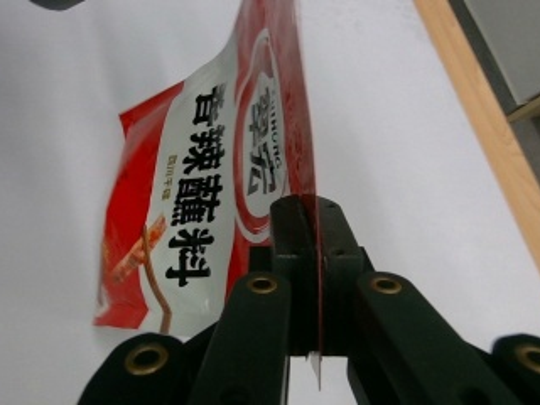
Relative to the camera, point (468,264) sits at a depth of 32.5cm.
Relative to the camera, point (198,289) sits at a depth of 16.6cm.
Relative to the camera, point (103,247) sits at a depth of 23.1cm.
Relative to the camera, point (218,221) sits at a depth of 17.0cm.
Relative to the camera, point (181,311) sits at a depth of 16.8cm.
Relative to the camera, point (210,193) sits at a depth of 17.8cm.
